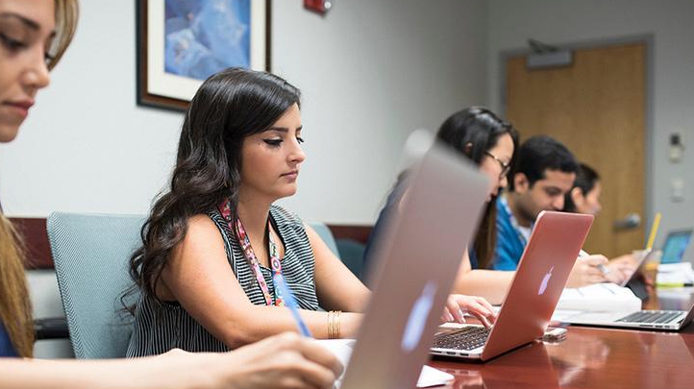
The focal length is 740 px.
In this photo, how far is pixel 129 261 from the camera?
58.4 inches

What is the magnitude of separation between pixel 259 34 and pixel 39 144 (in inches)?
43.9

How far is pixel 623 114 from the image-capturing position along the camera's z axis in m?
4.71

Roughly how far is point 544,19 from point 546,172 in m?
2.57

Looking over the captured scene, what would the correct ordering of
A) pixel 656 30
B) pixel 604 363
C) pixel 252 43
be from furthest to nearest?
1. pixel 656 30
2. pixel 252 43
3. pixel 604 363

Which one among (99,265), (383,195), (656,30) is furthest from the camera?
(656,30)

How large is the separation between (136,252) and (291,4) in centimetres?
196

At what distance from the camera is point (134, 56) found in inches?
96.4

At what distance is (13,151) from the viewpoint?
2.05m

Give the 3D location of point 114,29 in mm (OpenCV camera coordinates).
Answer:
(-737, -524, 2372)

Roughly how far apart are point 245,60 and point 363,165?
3.28 feet

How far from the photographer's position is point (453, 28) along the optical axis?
468 centimetres

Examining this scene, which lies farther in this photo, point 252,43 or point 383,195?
point 383,195

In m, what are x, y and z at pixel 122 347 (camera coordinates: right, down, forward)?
(-0.45, 0.31, 1.48)

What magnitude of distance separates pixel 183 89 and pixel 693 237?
3339mm

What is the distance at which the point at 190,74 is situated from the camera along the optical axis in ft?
8.76

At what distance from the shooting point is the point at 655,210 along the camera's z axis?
458 centimetres

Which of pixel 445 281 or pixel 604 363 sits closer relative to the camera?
pixel 445 281

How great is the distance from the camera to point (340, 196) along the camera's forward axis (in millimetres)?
3490

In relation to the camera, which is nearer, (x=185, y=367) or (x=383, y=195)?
(x=185, y=367)

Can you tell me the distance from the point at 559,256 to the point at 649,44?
391 centimetres

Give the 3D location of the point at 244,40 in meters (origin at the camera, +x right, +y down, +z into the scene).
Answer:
(-0.40, -0.60, 2.90)

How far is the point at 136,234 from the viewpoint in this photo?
154cm
